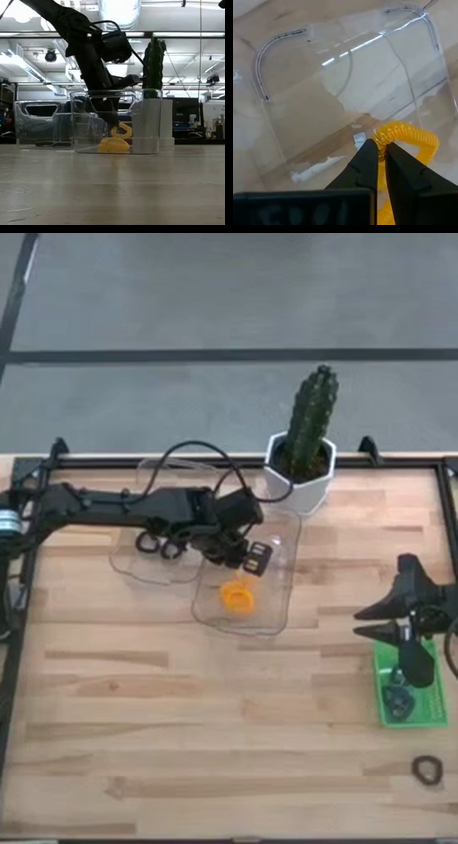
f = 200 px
In the tool frame, what's the up-or-down component of the offset to the orange spring keychain seen at (409, 135) from the tool axis? Answer: The orange spring keychain seen at (409, 135) is 0.6 cm up.
With respect to the gripper, is the orange spring keychain seen at (409, 135) located on the left or on the right? Answer: That's right.
Depth to the orange spring keychain seen at (409, 135), please. Answer: 11.1 cm, roughly.
